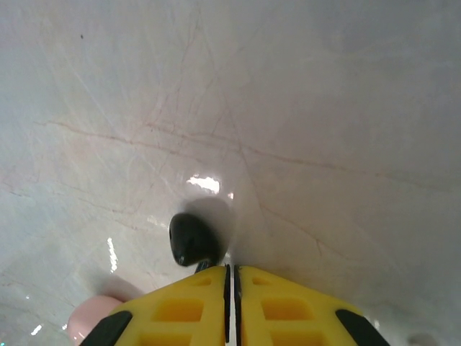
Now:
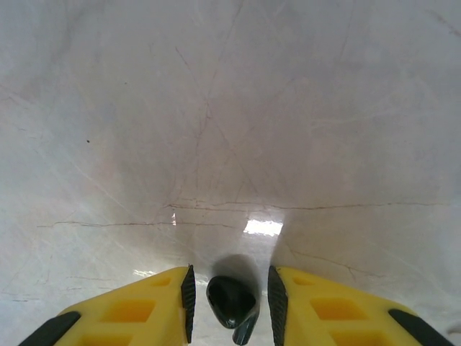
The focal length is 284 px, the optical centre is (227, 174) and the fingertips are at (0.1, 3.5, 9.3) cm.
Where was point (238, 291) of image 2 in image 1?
[199, 233]
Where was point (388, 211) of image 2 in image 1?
[373, 183]
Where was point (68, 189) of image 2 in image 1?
[60, 88]
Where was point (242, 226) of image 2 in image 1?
[214, 165]
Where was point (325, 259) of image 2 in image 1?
[293, 223]
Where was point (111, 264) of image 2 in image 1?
[91, 177]
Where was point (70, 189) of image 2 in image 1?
[63, 88]
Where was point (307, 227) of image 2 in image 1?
[281, 181]
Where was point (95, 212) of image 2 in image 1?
[82, 118]
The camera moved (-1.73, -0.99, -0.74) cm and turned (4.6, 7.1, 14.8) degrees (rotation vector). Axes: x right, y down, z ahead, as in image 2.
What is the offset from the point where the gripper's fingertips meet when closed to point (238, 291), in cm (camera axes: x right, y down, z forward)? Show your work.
In image 1: (199, 233)
Lens distortion: small
Corrected for the turn = (199, 233) rotated by (-4.6, -7.1, -14.8) degrees = (182, 268)
Parallax in x = 182 - 238 = -56 px
Pixels from centre = 182 - 227 = -45 px
Depth = (focal length * move right - pixels from centre * move ahead) / parallax = (284 * (-1.73) - (-45) * (-0.74)) / (-56) = (-491.32 - 33.3) / (-56) = -524.62 / (-56) = 9.4 cm
Right of the camera = (x - centre x) * depth / focal length = (238 - 227) * 9.4 / 284 = 0.4 cm
Down from the camera = (y - centre y) * depth / focal length = (291 - 174) * 9.4 / 284 = 3.9 cm
From the fingertips = (right, down, depth) - fingertips = (0.4, 3.9, 9.4) - (0.1, 3.5, 9.3) = (0.3, 0.4, 0.1) cm
If I closed now, would that point be between the fingertips? yes
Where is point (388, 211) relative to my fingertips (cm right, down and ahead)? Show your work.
In image 1: (373, 183)
Lens distortion: small
Corrected for the turn = (373, 183) rotated by (-4.6, -7.1, -14.8) degrees = (332, 173)
Parallax in x = 332 - 388 = -56 px
Pixels from centre = 332 - 227 = 105 px
Depth = (focal length * move right - pixels from centre * move ahead) / parallax = (284 * (-1.73) - 105 * (-0.74)) / (-56) = (-491.32 - (-77.7)) / (-56) = -413.62 / (-56) = 7.4 cm
Right of the camera = (x - centre x) * depth / focal length = (388 - 227) * 7.4 / 284 = 4.2 cm
Down from the camera = (y - centre y) * depth / focal length = (211 - 174) * 7.4 / 284 = 1.0 cm
From the fingertips = (right, down, depth) - fingertips = (4.2, 1.0, 7.4) - (0.1, 3.5, 9.3) = (4.1, -2.5, -1.9) cm
If I closed now, would that point be between the fingertips? no
